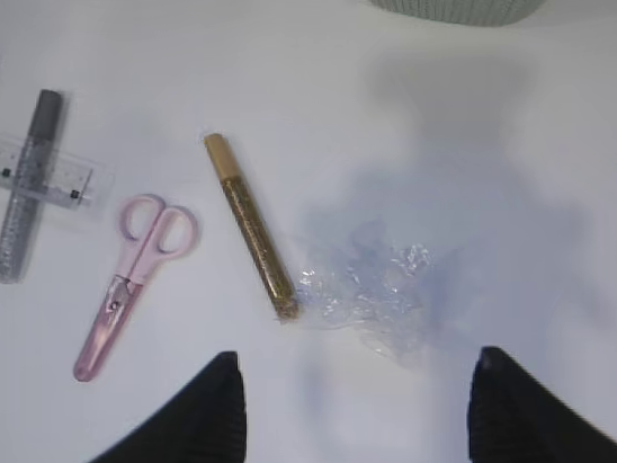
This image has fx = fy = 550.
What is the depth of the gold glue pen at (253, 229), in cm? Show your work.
Real span ~ 13.0 cm
Opposite edges: (211, 134), (293, 319)
Span in pixels = sqrt((293 - 211)**2 + (319 - 134)**2) = 202 px
Distance = focal length * real span / span in pixels = 550 * 13.0 / 202 = 35.4 cm
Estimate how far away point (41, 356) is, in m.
0.354
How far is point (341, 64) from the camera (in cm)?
36.4
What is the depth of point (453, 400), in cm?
32.9
